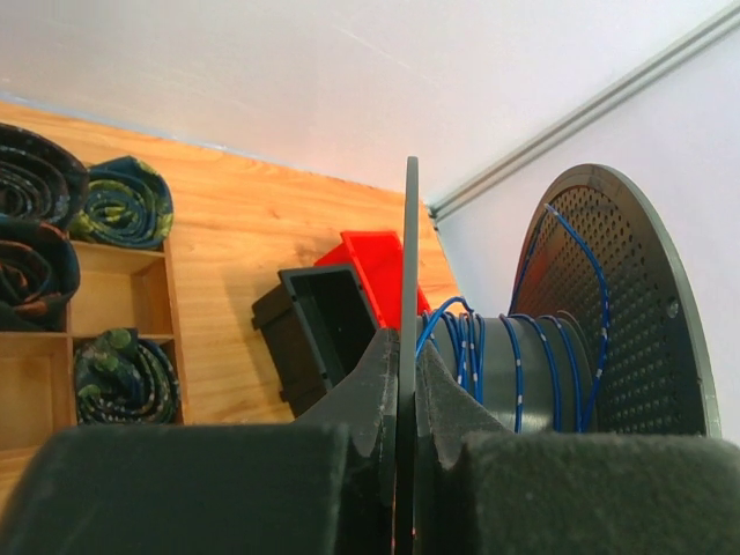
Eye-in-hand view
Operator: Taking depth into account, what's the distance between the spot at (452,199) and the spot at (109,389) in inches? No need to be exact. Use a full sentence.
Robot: In the real scene, the spot at (452,199) and the spot at (109,389) are separated by 31 in, point to point.
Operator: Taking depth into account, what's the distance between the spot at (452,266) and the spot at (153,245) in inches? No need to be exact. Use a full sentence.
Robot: In the real scene, the spot at (452,266) and the spot at (153,245) are separated by 27 in, point to point.
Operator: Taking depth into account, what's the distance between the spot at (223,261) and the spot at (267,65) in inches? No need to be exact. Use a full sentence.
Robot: In the real scene, the spot at (223,261) and the spot at (267,65) are separated by 9 in, point to point.
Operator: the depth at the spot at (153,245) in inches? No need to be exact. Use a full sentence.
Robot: The distance from the camera to the spot at (153,245) is 19 in.
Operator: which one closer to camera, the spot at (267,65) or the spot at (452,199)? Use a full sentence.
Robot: Between the spot at (452,199) and the spot at (267,65), the nearer to the camera turns out to be the spot at (267,65).
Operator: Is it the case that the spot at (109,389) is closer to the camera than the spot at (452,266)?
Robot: yes
